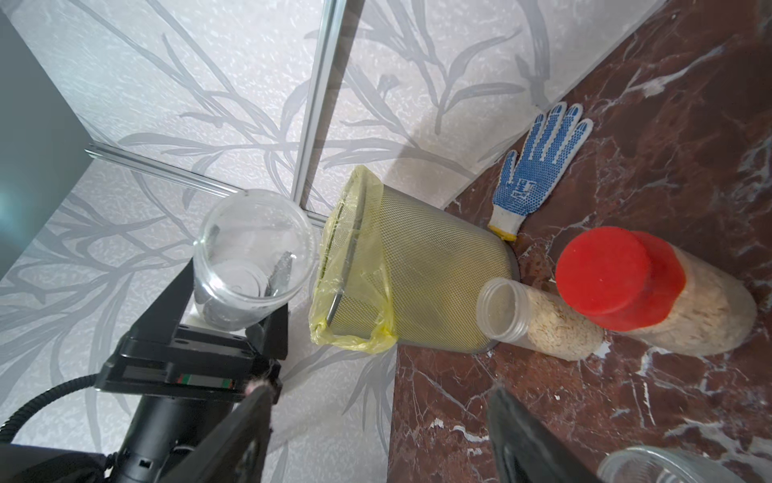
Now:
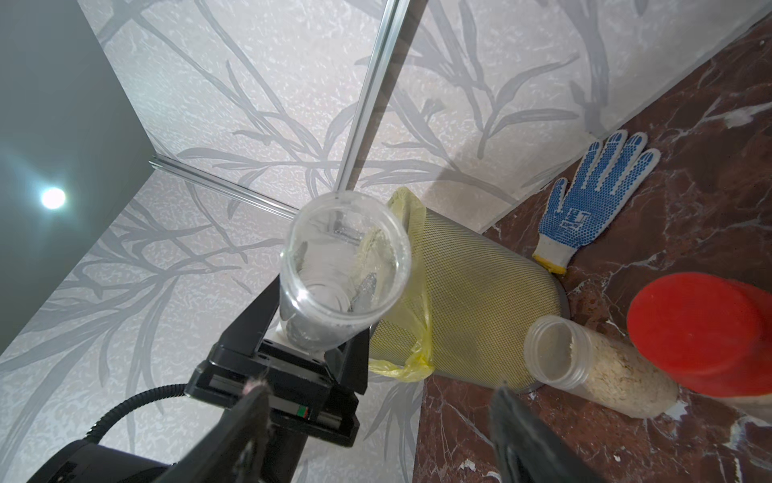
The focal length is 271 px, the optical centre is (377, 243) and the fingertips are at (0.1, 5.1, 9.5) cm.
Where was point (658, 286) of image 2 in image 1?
[578, 241]
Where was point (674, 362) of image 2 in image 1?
[589, 305]
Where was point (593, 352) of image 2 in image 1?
[533, 307]
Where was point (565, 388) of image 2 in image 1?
[510, 341]
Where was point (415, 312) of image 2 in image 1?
[375, 286]
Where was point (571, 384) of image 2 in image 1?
[515, 337]
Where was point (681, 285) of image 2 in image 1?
[595, 238]
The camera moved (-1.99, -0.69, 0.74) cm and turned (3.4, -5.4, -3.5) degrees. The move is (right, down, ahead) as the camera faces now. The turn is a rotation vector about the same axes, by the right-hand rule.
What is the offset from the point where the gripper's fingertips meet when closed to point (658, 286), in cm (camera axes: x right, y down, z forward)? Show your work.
In image 1: (578, 241)
Lens distortion: small
With the camera's turn undone = (578, 241) rotated by (-3.4, 5.4, 3.5) degrees = (621, 272)
Parallax in x = 621 - 658 = -37 px
Pixels from centre = 621 - 377 = 244 px
Depth = (focal length × move right - pixels from centre × move ahead) / parallax = (271 × (-1.99) - 244 × 0.74) / (-37) = (-539.29 - 180.56) / (-37) = -719.85 / (-37) = 19.5 cm
Right of the camera ≈ 20.3 cm
Down from the camera ≈ 2.9 cm
From the fingertips = (right, down, depth) - fingertips = (20.3, 2.9, 19.5) - (0.1, 5.1, 9.5) = (20.2, -2.2, 10.0) cm
Would closing now pinch that exact spot? no
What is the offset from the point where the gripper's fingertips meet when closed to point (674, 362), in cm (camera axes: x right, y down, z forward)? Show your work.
In image 1: (589, 305)
Lens distortion: small
With the camera's turn undone = (589, 305) rotated by (-3.4, 5.4, 3.5) degrees = (633, 343)
Parallax in x = 633 - 674 = -41 px
Pixels from centre = 633 - 377 = 256 px
Depth = (focal length × move right - pixels from centre × move ahead) / parallax = (271 × (-1.99) - 256 × 0.74) / (-41) = (-539.29 - 189.44) / (-41) = -728.73 / (-41) = 17.8 cm
Right of the camera ≈ 19.6 cm
Down from the camera ≈ 7.3 cm
From the fingertips = (right, down, depth) - fingertips = (19.6, 7.3, 17.8) - (0.1, 5.1, 9.5) = (19.5, 2.2, 8.3) cm
Would closing now pinch that exact spot? no
